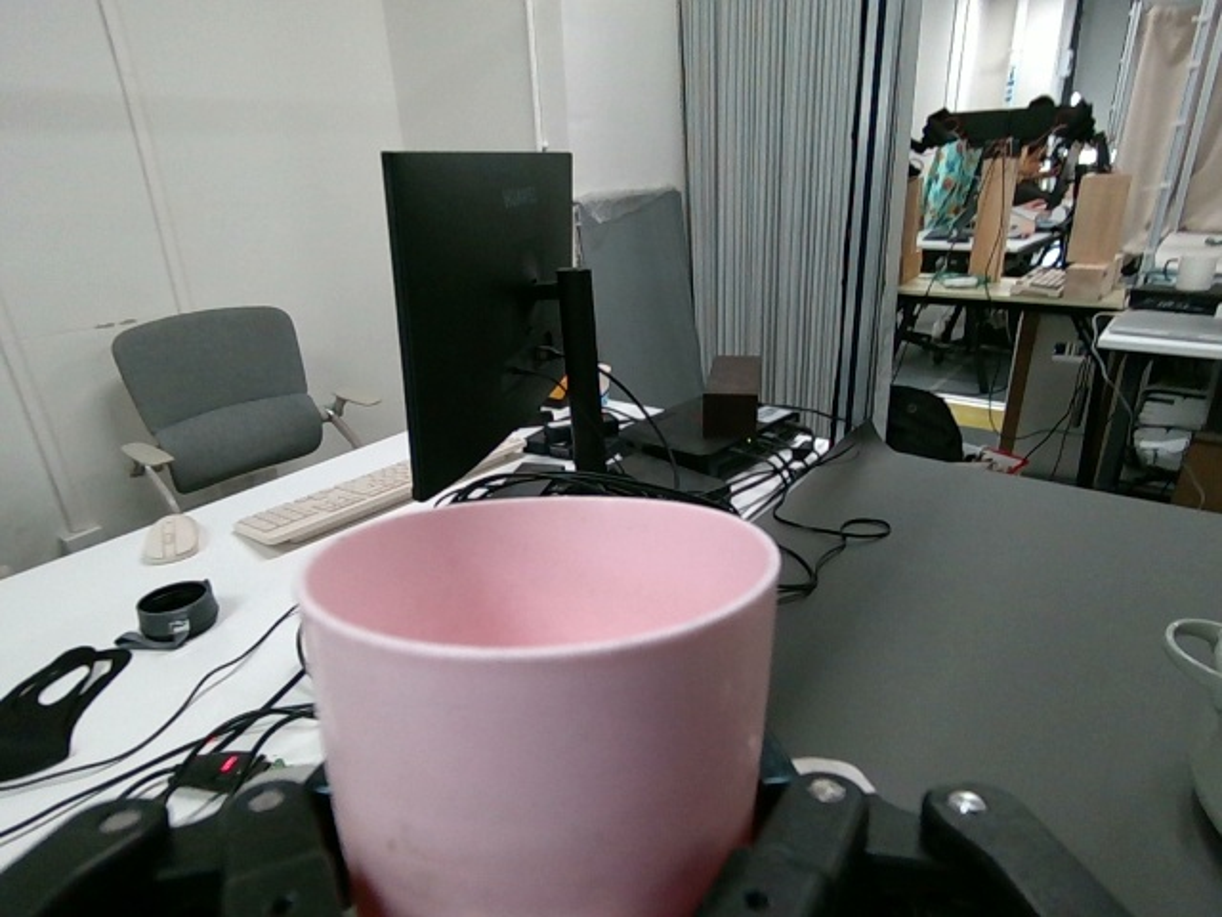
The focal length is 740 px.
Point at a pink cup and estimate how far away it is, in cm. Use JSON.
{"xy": [541, 669], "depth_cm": 7.9}
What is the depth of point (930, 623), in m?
0.736
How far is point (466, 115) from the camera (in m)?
2.226
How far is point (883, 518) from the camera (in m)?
0.951
